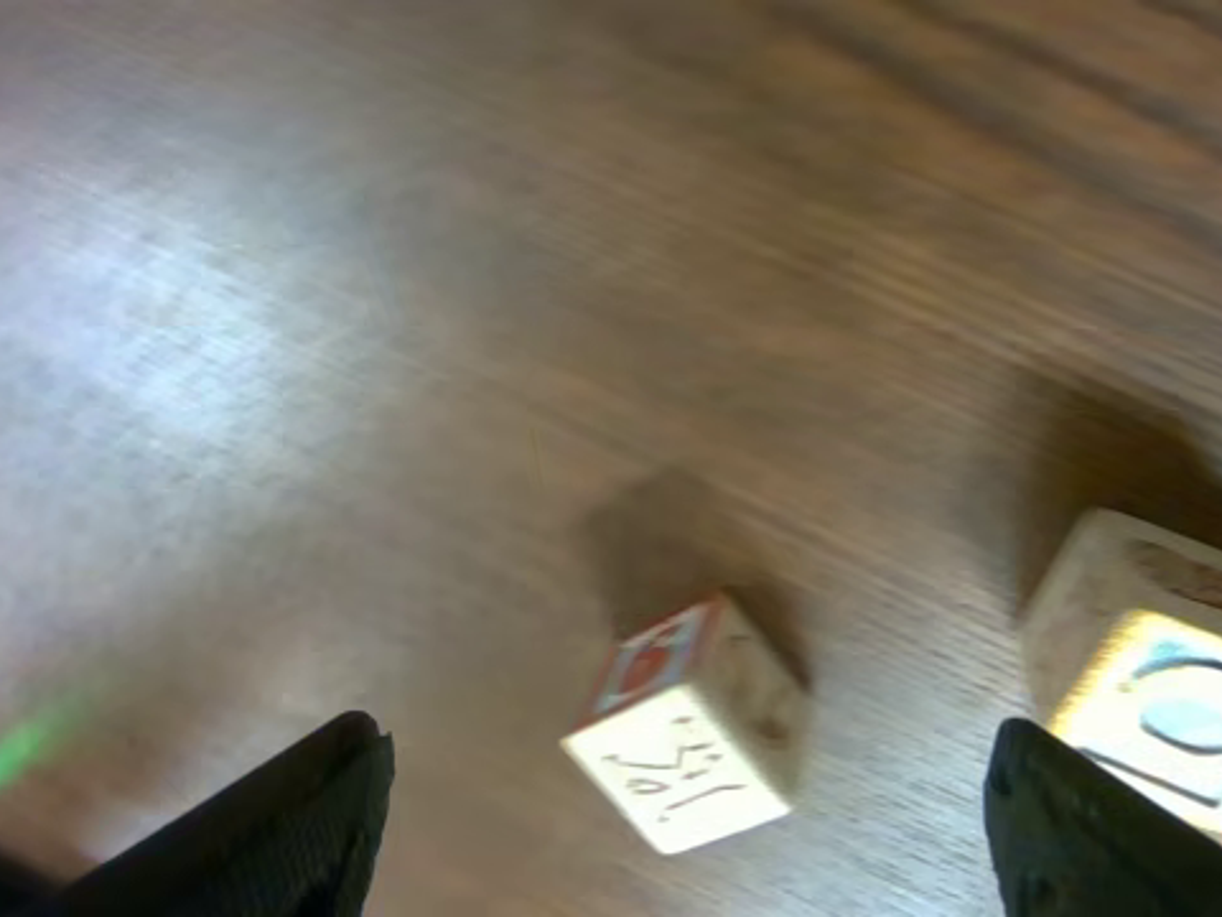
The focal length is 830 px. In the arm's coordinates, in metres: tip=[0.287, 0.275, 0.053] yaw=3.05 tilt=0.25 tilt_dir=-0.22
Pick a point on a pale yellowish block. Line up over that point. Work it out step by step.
Pale yellowish block: pixel (686, 739)
Where the gripper would land: (766, 523)
Gap right in the image ≈ -0.008 m
Gap up in the image ≈ -0.025 m
Image right, in the arm's axes = (cos(yaw), sin(yaw)) = (cos(3.05), sin(3.05)) = (-0.996, 0.091)
Image up, in the arm's axes = (-sin(yaw), cos(yaw)) = (-0.091, -0.996)
Move = gap right * image right + gap up * image up = -0.008 * (-0.996, 0.091) + (-0.025) * (-0.091, -0.996) = (0.010, 0.024) m
Target = tip + move = (0.287, 0.275) + (0.010, 0.024) = (0.297, 0.299) m
Distance to move = sqrt(0.010^2 + 0.024^2) = 0.026 m
Already lined up (within 0.02 m)? 0.026 >= 0.02, so no
